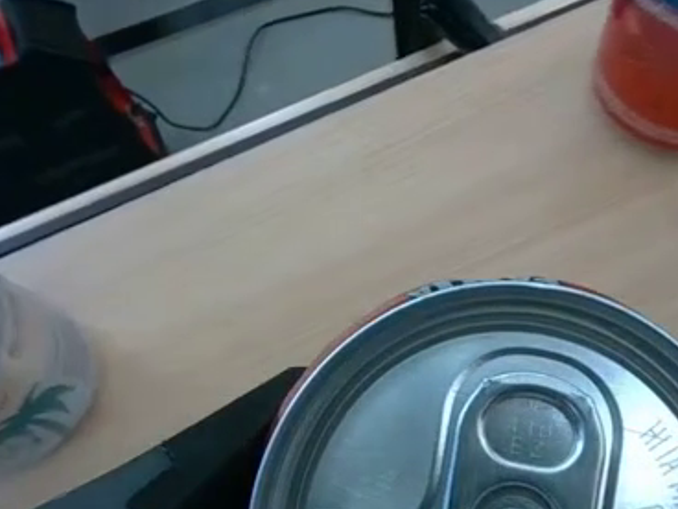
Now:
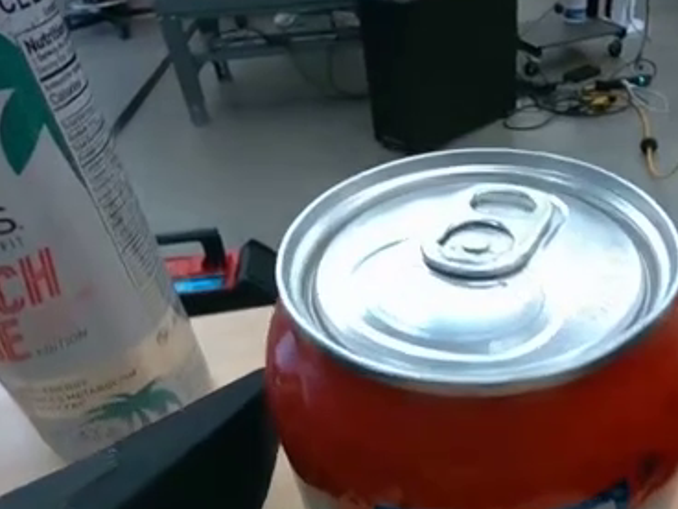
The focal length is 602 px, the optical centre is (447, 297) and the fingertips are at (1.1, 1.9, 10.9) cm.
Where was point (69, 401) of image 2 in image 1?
out of view
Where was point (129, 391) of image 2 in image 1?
[11, 414]
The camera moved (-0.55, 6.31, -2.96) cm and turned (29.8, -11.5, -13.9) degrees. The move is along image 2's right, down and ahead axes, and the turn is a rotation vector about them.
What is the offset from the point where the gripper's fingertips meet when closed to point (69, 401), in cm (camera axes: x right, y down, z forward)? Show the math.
Match in image 1: out of view, so can't triangulate
Depth by eye ≈ 18.2 cm
Right of the camera ≈ -11.6 cm
Down from the camera ≈ 3.2 cm
Offset = (right, down, depth) − fingertips = (-11.6, 3.2, 18.2) − (1.1, 1.9, 10.9) = (-12.7, 1.3, 7.3) cm
Between the fingers? no
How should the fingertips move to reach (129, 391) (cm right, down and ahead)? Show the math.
Match in image 1: (11, 414)
Lens distortion: small
Corrected for the turn = (11, 414) rotated by (-29.8, 11.5, 13.9) degrees = (52, 647)
Shift in y = 647 − 391 = 256 px
Pixels from centre = 647 − 297 = 350 px
Depth = (focal length × move down − pixels from centre × move ahead) / shift = (602 × 6.31 − 350 × (-2.96)) / 256 = (3798.62 − (-1036)) / 256 = 4834.62 / 256 = 18.9 cm
Right of the camera = (x − centre x) × depth / focal length = (129 − 447) × 18.9 / 602 = -10.0 cm
Down from the camera = (y − centre y) × depth / focal length = (391 − 297) × 18.9 / 602 = 3.0 cm
Offset = (right, down, depth) − fingertips = (-10.0, 3.0, 18.9) − (1.1, 1.9, 10.9) = (-11.1, 1.1, 8.0) cm
Between the fingers? no
